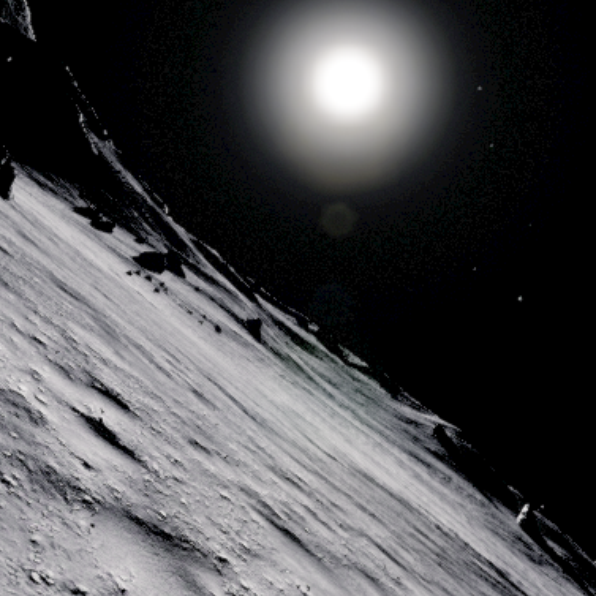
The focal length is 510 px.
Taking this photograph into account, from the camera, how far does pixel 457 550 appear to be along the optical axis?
16794 mm

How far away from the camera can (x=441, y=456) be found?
78.7 meters

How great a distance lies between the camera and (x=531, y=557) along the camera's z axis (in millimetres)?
48313

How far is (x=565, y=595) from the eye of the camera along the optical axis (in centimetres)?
3809

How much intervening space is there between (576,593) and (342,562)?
5196 cm

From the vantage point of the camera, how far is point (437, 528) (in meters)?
18.1

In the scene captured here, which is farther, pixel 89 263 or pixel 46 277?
pixel 89 263

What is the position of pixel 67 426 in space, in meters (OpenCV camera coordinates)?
(-1.60, 0.88, 3.77)

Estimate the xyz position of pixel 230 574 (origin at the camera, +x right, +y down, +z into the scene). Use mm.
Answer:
(-435, 1828, 3587)

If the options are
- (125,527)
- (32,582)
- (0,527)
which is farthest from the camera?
(125,527)

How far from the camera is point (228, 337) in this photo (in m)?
28.1

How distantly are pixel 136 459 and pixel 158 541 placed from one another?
1069mm

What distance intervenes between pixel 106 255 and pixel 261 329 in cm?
3499

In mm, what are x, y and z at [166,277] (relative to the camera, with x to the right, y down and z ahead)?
(-9238, -1595, 36966)

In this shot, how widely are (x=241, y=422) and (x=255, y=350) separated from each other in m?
23.5

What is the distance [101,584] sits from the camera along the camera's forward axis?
2474 mm

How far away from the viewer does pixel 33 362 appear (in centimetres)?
443

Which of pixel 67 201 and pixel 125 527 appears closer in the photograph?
pixel 125 527

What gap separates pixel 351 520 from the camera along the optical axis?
9.06m

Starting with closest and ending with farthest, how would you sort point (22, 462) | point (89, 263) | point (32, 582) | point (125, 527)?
point (32, 582) < point (22, 462) < point (125, 527) < point (89, 263)

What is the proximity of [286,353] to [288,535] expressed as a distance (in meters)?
51.2

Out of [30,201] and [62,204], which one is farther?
[62,204]

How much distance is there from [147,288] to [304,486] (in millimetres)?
15426
